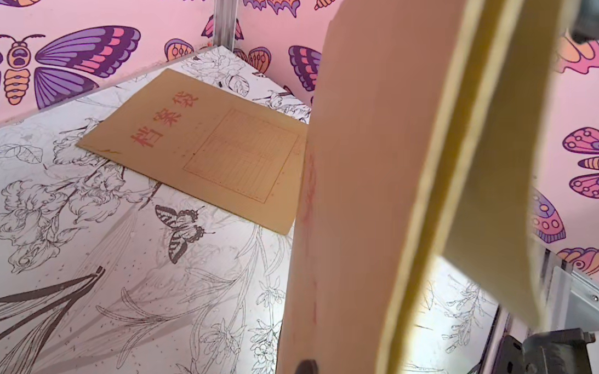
[request] Guess how far the spot at pixel x=243, y=111 is from the lens.
[reply] Approximately 68.7 cm
[request] Quick one: depth of the spot at pixel x=116, y=63?
[reply] Approximately 67.7 cm
[request] Which one's nearer, the spot at pixel x=250, y=213 or the spot at pixel x=178, y=297?
[reply] The spot at pixel x=178, y=297
